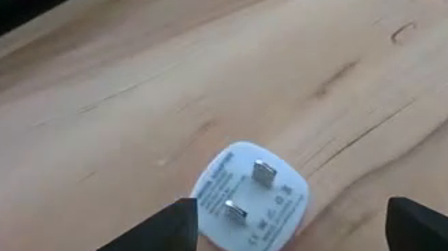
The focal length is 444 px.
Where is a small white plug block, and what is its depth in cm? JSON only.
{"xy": [250, 203], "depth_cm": 11.9}
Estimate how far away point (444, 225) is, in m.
0.087
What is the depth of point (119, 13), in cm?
17.8
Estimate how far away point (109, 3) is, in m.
0.179
